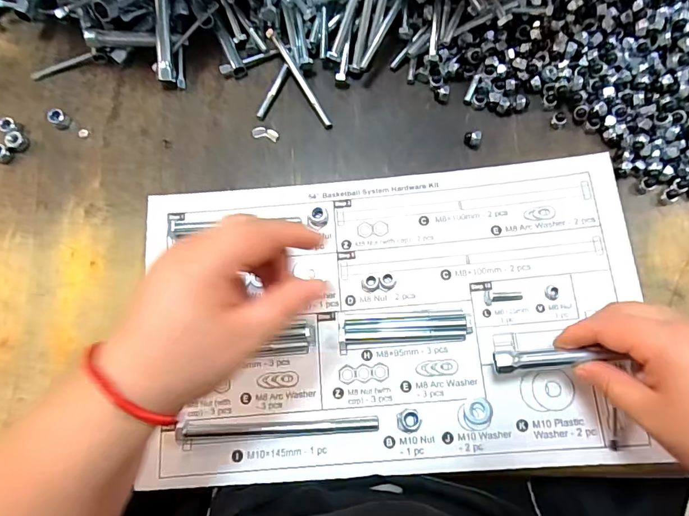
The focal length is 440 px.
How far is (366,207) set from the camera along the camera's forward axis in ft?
1.244

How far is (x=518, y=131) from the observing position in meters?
0.394

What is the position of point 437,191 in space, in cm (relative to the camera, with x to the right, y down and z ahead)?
(8.1, -5.7, 37.5)

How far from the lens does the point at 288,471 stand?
0.326m

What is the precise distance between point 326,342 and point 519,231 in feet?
0.604

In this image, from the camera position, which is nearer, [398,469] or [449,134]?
[398,469]

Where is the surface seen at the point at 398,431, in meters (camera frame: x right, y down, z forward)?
(0.041, 0.132, 0.332)

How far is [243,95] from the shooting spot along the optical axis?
417 mm

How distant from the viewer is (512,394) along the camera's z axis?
32.9cm

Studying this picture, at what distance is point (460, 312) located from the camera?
34.8cm

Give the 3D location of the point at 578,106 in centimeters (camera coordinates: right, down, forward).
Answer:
(21.1, -13.7, 38.7)

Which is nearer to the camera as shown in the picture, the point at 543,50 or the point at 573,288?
the point at 573,288

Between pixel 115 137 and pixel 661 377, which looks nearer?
pixel 661 377

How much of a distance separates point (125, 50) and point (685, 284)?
0.543m

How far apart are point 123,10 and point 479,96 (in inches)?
13.14

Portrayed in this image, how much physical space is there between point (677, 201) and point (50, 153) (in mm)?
567

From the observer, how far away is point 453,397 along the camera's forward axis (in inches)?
13.18

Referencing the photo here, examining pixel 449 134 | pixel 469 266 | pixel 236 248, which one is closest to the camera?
pixel 236 248

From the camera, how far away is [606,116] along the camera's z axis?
37.8cm

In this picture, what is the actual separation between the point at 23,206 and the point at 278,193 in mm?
233

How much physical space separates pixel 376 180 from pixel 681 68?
26.8 cm

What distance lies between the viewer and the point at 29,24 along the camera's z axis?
0.449 metres

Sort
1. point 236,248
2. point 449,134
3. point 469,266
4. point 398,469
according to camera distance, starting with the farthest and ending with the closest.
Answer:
point 449,134, point 469,266, point 398,469, point 236,248
